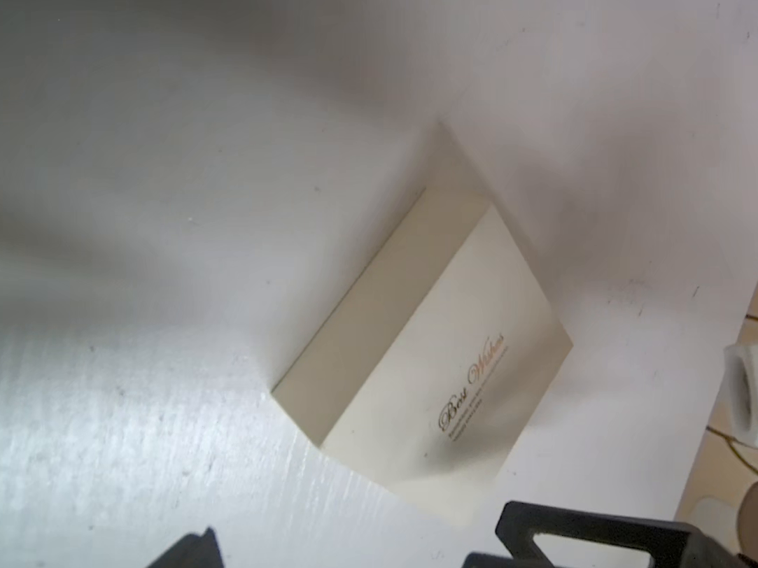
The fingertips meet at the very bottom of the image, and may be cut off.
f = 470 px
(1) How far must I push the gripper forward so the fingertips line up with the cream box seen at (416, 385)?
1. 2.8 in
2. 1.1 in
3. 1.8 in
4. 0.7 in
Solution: 1
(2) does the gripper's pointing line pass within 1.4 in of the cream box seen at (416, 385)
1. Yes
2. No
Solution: 1
